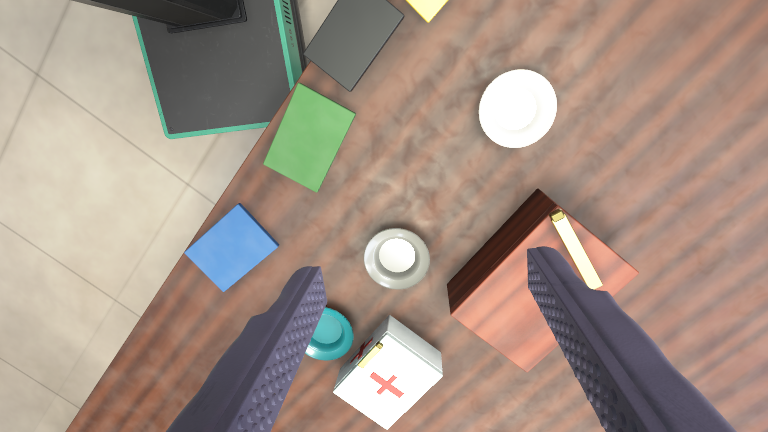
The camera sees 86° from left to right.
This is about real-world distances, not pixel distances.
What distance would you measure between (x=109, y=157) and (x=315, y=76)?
1.23 metres

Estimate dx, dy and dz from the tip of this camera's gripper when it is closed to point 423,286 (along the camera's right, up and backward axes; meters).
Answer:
(0.047, -0.087, -0.487)

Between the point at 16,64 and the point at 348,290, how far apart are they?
4.946ft

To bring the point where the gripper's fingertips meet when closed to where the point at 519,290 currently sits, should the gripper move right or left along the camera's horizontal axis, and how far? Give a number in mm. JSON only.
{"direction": "right", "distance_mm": 161}

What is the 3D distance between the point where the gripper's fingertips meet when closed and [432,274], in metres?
0.49

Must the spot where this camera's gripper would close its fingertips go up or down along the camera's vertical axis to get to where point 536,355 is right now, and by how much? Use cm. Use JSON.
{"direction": "down", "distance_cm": 16.7}

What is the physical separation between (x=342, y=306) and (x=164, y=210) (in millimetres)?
1103

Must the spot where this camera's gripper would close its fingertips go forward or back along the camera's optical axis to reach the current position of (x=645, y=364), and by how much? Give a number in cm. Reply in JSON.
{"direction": "back", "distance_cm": 7.7}

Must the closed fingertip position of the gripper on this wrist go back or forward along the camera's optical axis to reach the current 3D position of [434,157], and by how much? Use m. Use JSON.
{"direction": "forward", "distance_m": 0.425}

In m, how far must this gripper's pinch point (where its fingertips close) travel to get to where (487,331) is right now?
0.43

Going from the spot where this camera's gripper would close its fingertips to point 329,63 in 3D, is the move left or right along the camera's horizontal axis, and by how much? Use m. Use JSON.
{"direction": "left", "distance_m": 0.089}

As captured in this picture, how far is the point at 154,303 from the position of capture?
2.318 feet

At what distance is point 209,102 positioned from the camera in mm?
1116

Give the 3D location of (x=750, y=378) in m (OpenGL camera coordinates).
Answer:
(0.577, -0.256, -0.649)

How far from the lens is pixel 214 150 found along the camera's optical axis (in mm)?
1407

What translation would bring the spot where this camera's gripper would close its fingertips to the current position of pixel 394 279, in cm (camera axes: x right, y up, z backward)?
(0.1, -7.4, -47.0)

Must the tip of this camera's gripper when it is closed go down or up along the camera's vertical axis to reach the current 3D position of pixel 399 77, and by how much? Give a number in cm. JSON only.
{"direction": "up", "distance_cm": 21.3}

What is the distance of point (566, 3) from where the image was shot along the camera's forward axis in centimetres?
51.9

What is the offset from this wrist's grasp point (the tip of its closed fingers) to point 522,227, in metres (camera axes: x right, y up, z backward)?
(0.167, 0.009, -0.379)

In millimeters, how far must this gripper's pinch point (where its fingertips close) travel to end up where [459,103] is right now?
447
